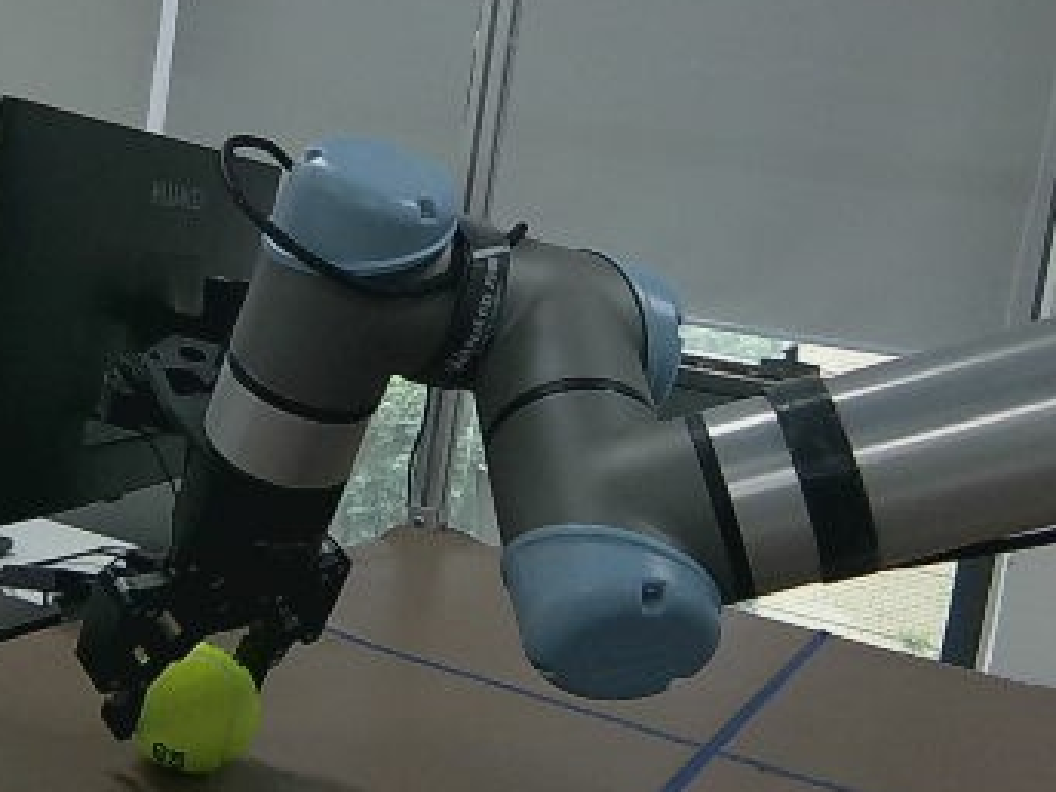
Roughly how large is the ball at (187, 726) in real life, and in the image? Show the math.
Real span: about 6.4 cm
Endpoints: (154, 760), (245, 669)
Apparent span = sqrt((245 - 154)^2 + (760 - 669)^2) = 129 px
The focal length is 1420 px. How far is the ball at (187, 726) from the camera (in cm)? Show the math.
Depth = focal length * real span / apparent span = 1420 * 6.4 / 129 = 70.4 cm
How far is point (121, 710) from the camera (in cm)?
70.4
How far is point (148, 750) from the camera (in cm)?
72.3
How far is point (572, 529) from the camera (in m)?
0.531
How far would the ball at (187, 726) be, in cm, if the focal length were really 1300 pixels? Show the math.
Depth = focal length * real span / apparent span = 1300 * 6.4 / 129 = 64.5 cm
